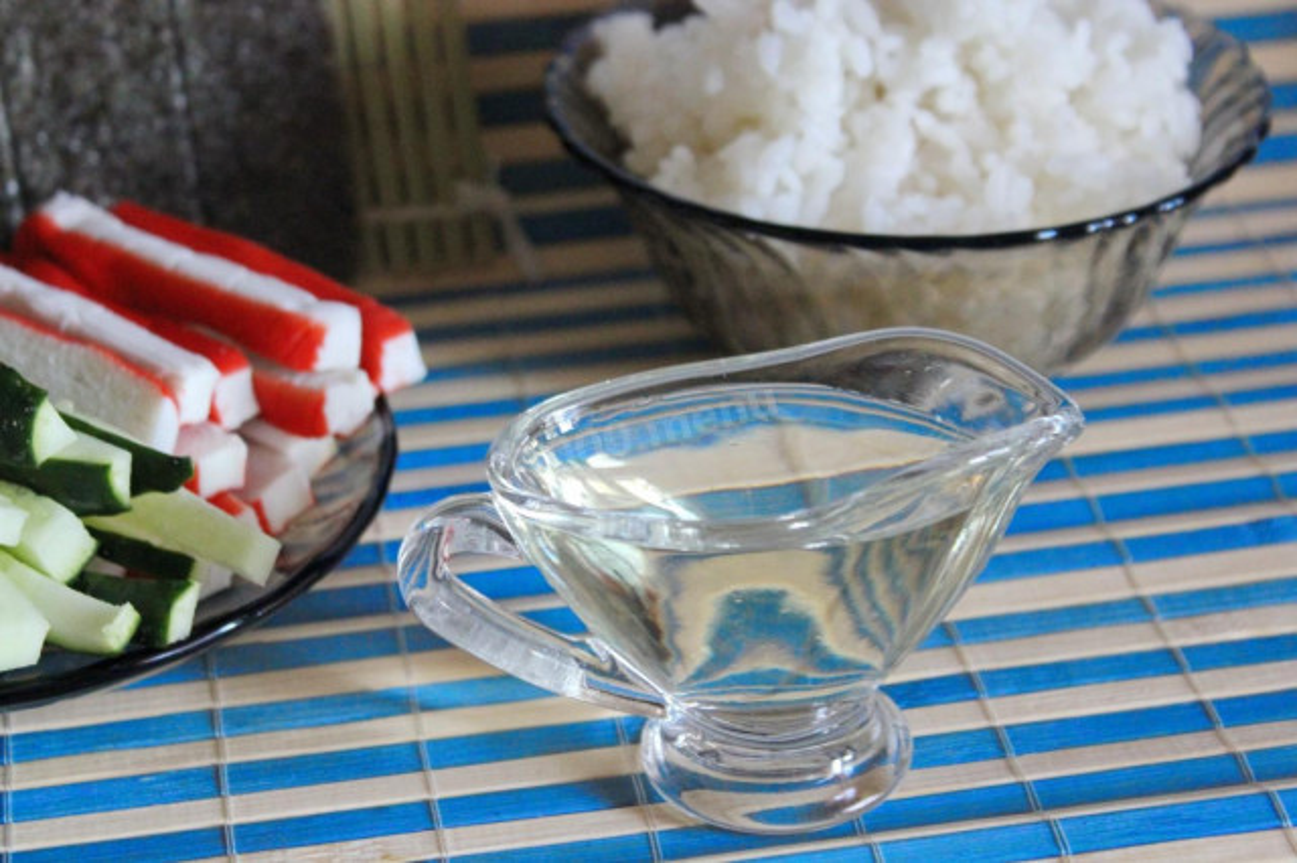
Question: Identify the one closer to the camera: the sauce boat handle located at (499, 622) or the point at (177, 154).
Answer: The sauce boat handle located at (499, 622) sits closer.

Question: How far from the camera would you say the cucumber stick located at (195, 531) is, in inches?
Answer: The camera is 20.0 in from the cucumber stick located at (195, 531).

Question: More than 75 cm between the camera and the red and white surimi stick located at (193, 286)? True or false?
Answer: False.

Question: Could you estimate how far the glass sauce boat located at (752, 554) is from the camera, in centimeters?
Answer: Roughly 44.0 cm from the viewpoint.

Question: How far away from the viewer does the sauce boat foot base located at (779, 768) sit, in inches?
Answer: 18.7 in.

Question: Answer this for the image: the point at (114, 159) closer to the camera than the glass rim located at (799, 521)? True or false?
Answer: False.

